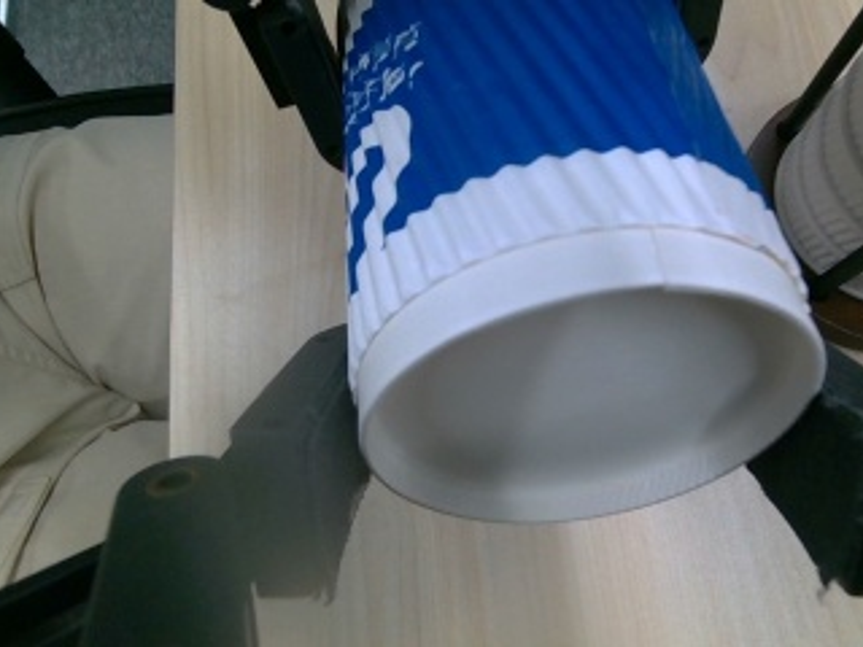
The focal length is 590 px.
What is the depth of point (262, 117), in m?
0.251
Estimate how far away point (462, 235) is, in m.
0.061
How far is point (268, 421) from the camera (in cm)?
7.0
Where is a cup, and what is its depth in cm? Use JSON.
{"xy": [567, 270], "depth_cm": 5.6}
